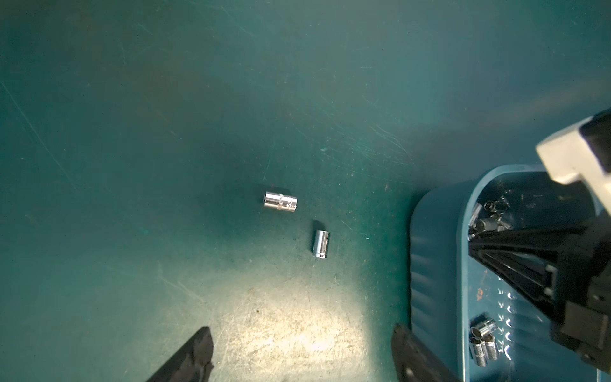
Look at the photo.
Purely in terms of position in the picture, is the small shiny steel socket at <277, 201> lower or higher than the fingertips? Higher
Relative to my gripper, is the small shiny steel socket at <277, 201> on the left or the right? Left
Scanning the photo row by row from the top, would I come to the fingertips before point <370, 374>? Yes
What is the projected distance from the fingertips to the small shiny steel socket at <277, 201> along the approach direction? 0.083 meters
